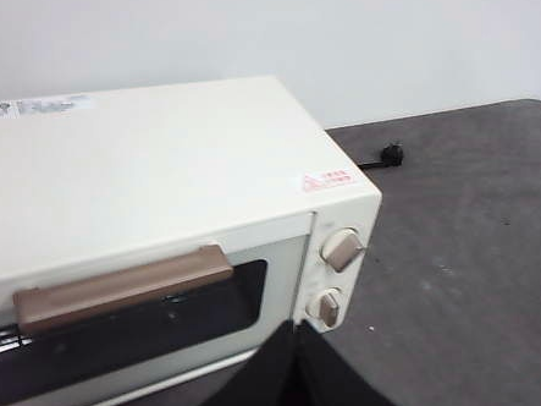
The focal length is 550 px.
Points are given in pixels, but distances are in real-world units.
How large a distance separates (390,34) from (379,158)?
18.6cm

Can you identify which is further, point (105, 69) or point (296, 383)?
point (105, 69)

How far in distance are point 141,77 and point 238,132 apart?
11.33 inches

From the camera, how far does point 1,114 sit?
464 millimetres

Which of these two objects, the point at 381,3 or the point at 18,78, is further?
the point at 381,3

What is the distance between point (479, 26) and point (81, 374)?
80.6cm

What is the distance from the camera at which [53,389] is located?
42.8 cm

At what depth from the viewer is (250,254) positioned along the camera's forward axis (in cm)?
42.6

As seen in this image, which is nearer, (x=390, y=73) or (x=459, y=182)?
(x=459, y=182)

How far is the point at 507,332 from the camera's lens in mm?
615

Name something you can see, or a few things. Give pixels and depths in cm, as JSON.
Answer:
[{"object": "oven", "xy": [127, 228], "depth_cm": 37.9}]

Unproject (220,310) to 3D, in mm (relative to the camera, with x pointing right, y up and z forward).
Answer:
(-43, -92, 473)

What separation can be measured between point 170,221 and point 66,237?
0.219ft

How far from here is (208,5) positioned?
69.8cm

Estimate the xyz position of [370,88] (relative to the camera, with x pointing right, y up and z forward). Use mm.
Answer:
(162, 185, 901)

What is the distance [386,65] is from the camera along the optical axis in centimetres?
88.5

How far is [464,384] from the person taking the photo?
0.55 meters

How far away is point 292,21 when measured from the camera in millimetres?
762
